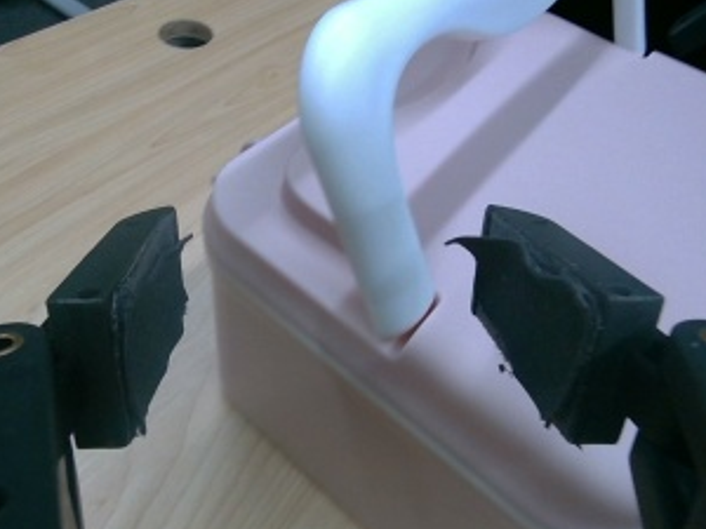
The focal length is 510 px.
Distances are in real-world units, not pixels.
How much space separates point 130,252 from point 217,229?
0.304ft

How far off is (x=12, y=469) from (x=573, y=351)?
0.075m

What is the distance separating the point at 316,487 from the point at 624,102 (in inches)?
9.41

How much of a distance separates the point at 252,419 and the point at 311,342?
0.104 m

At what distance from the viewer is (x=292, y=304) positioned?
16.7 cm

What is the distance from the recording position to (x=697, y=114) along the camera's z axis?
263 millimetres

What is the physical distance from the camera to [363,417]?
17.5 cm

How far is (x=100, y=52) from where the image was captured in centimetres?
41.8

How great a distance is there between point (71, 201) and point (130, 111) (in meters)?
0.100

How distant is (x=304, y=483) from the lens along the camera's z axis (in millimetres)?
248

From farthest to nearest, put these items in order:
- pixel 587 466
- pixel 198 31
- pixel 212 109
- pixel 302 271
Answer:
1. pixel 198 31
2. pixel 212 109
3. pixel 302 271
4. pixel 587 466

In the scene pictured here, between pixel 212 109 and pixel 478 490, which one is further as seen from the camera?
pixel 212 109

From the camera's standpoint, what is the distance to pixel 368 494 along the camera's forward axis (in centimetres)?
21.1

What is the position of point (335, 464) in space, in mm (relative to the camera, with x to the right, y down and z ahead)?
(-8, 84, 215)

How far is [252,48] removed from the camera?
0.463 metres

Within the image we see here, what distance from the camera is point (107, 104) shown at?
1.251ft

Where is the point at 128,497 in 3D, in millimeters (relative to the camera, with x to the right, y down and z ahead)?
(-105, 109, 228)

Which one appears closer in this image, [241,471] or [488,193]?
[488,193]

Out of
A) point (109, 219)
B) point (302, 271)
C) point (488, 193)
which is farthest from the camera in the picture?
point (109, 219)

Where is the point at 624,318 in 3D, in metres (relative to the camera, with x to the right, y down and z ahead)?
(0.038, 0.008, 0.077)

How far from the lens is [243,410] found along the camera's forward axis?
25.2 centimetres

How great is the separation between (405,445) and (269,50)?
0.403m
